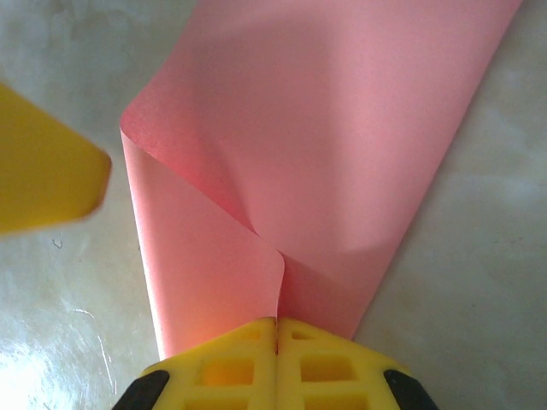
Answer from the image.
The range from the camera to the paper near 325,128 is 93 mm.
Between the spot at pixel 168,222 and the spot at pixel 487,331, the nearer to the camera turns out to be the spot at pixel 487,331.
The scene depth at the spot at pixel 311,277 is 92 mm.
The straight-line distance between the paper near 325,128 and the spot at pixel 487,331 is 63 mm.
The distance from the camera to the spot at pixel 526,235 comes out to 73 mm.
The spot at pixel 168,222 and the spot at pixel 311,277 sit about 54 mm from each other.
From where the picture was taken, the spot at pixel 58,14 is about 155 mm away.
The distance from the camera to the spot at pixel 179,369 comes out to 64 mm.
